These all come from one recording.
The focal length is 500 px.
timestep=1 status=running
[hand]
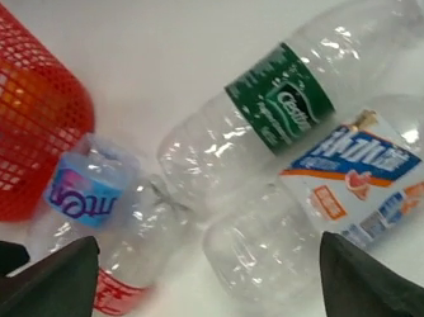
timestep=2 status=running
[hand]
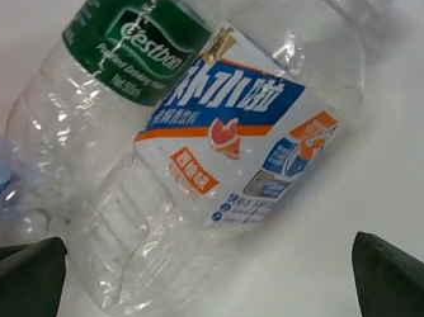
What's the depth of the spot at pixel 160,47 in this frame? 25.7cm
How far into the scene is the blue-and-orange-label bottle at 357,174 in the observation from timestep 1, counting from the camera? 28.3cm
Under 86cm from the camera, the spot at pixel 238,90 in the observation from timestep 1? Yes
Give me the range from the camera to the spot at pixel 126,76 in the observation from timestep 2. 26.0cm
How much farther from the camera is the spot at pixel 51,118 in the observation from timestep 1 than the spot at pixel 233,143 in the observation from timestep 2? 25.7cm
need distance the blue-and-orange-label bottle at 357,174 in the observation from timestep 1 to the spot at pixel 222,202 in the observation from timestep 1 13.8cm
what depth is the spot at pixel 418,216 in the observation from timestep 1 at 31.8cm
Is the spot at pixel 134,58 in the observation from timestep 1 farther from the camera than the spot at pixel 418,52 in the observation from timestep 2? Yes
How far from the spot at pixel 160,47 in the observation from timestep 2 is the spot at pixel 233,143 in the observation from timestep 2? 8.3cm
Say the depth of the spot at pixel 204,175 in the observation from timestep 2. 20.5cm
